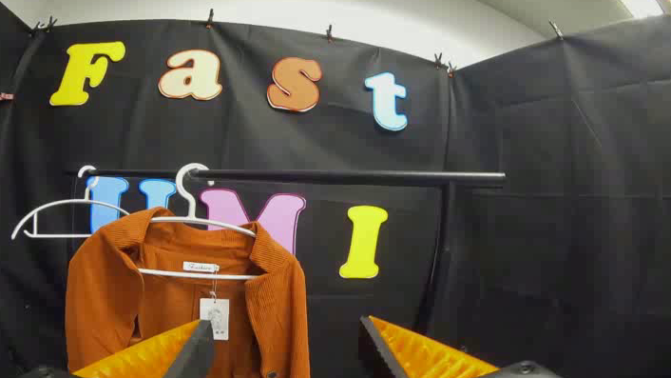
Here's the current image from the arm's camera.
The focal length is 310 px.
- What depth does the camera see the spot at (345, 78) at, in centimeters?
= 121.4
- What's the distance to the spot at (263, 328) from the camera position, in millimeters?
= 436
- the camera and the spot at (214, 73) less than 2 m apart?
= yes
